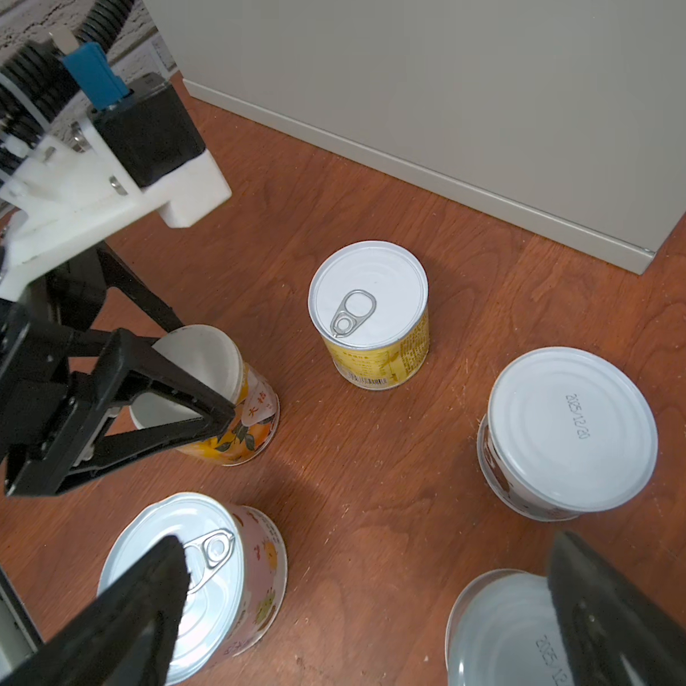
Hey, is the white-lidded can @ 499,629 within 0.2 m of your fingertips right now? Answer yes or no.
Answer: yes
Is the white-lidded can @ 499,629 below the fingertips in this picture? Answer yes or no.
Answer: yes
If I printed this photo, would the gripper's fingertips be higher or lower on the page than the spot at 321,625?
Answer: higher
